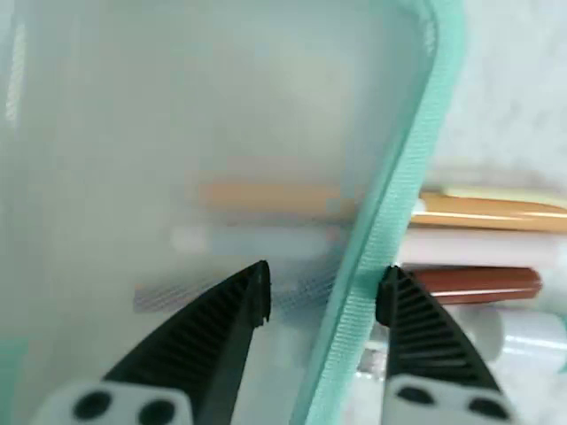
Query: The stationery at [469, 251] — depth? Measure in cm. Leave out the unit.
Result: 14.8
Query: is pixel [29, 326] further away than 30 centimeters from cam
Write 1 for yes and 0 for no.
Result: 0
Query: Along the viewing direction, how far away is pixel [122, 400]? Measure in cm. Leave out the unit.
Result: 7.4
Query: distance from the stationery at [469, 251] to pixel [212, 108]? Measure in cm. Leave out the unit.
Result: 10.8
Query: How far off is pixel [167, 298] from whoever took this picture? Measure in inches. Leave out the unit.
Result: 6.3
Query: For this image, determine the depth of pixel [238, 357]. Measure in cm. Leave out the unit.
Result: 10.7
